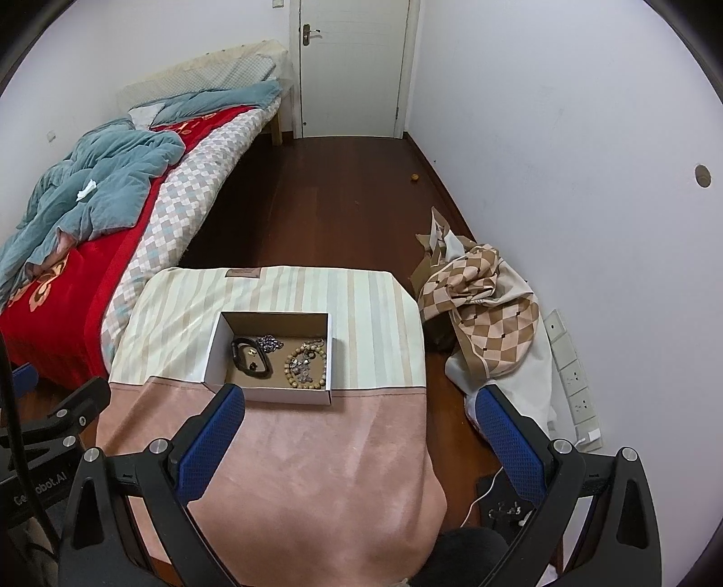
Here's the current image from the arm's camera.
depth from camera for the spot at x=468, y=197
A. 25 inches B. 49 inches
B
Camera-to-spot at x=279, y=133 range?
A. 155 inches B. 323 inches C. 670 inches D. 75 inches
D
How far back from the spot at x=307, y=481 is the spot at x=580, y=395 along the optical axis?
A. 15 inches B. 10 inches
B
What's the depth to the spot at x=510, y=174?
A. 22 inches B. 52 inches C. 34 inches
C
